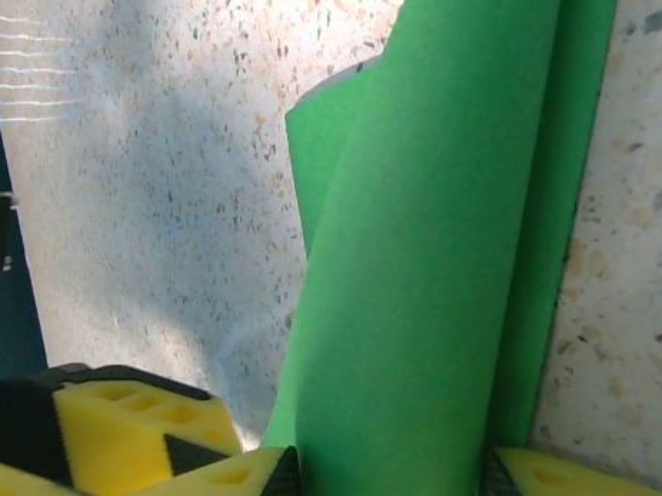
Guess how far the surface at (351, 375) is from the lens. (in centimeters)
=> Roughly 7.7cm.
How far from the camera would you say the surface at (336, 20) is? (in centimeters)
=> Roughly 11.4cm.
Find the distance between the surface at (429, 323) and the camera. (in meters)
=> Roughly 0.072m.
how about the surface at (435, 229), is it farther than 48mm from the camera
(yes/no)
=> Yes.
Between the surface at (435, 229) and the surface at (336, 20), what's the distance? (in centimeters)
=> Roughly 6.4cm.
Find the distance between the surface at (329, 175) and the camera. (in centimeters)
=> Roughly 11.5cm.
